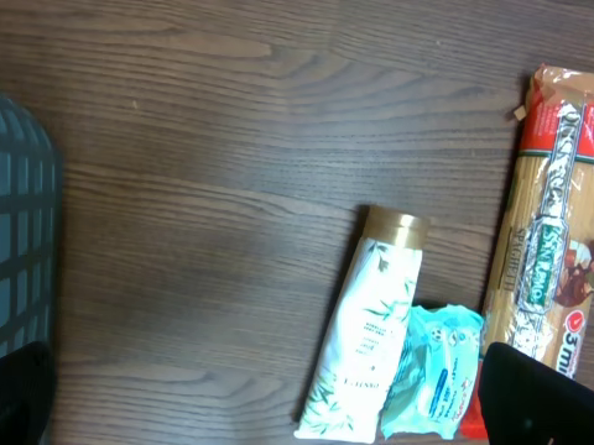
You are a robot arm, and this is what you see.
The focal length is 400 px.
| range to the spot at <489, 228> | 37 cm. |
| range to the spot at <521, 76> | 36 cm. |
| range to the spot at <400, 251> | 32 cm. |
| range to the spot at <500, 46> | 36 cm. |
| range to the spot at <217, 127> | 33 cm. |
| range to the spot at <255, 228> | 34 cm. |
